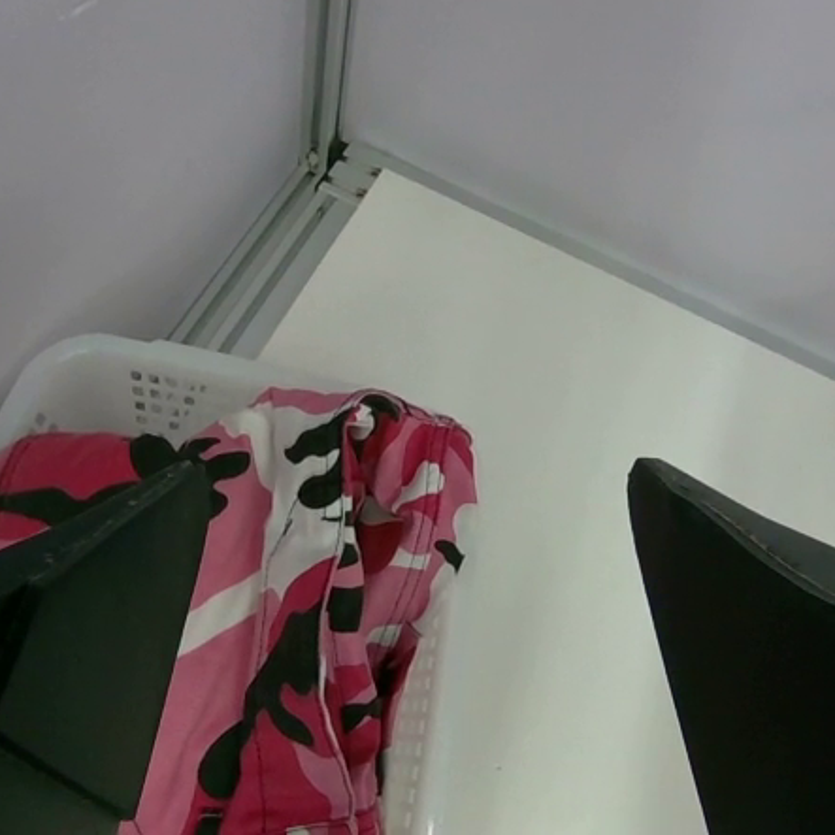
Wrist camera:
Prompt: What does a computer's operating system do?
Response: It manages the computer's hardware and lets other programs run on it.

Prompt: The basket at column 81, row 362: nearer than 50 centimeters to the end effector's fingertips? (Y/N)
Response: Y

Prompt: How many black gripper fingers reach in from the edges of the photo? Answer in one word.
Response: Two

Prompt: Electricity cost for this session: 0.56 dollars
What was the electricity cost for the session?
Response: 0.56 dollars

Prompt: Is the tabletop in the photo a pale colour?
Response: Yes, the tabletop is white or off-white.

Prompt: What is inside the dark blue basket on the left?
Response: The basket is white; it holds patterned cloth.

